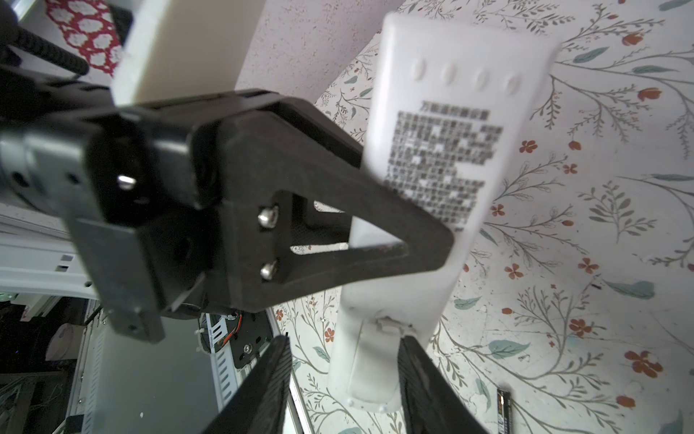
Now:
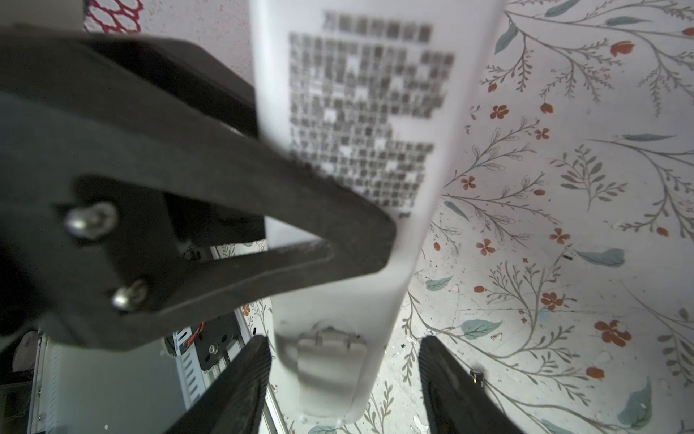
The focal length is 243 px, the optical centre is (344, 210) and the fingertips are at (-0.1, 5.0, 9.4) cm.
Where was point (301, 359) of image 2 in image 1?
[362, 341]
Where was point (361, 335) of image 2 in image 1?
[413, 324]
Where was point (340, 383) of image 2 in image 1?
[389, 368]
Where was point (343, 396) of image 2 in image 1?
[389, 383]
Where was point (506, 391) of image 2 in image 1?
[534, 412]
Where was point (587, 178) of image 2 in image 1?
[616, 213]
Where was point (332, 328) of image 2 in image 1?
[389, 317]
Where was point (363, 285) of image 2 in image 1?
[421, 280]
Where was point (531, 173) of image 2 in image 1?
[560, 204]
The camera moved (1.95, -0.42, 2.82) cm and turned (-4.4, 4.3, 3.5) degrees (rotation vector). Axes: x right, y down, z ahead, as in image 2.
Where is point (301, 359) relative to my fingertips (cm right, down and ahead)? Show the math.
Match in image 1: (362, 341)
Lens distortion: small
With the camera's turn undone = (362, 341) rotated by (4.4, -4.3, -3.5) degrees = (350, 317)
Disparity in x = 350 − 301 = 49 px
Pixels from centre = 350 − 344 = 6 px
Depth = (focal length × move right − pixels from centre × move ahead) ÷ disparity = (243 × 1.95 − 6 × 2.82) ÷ 49 = (473.85 − 16.92) ÷ 49 = 456.93 ÷ 49 = 9.3 cm
Right of the camera ≈ -1.6 cm
Down from the camera ≈ 5.4 cm
From the fingertips = (right, down, depth) − fingertips = (-1.6, 5.4, 9.3) − (-0.1, 5.0, 9.4) = (-1.5, 0.4, -0.1) cm
Would the fingertips close on that exact spot? yes
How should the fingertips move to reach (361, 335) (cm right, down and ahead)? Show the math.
Match in image 1: (413, 324)
Lens distortion: small
With the camera's turn undone = (413, 324) rotated by (4.4, -4.3, -3.5) degrees = (398, 297)
Disparity in y = 297 − 335 = -38 px
Pixels from centre = 297 − 210 = 87 px
Depth = (focal length × move down − pixels from centre × move ahead) ÷ disparity = (243 × (-0.42) − 87 × 2.82) ÷ (-38) = (-102.06 − 245.34) ÷ (-38) = -347.4 ÷ (-38) = 9.1 cm
Right of the camera ≈ 0.6 cm
Down from the camera ≈ 4.4 cm
From the fingertips = (right, down, depth) − fingertips = (0.6, 4.4, 9.1) − (-0.1, 5.0, 9.4) = (0.7, -0.6, -0.3) cm
Would the fingertips close on that exact spot? yes
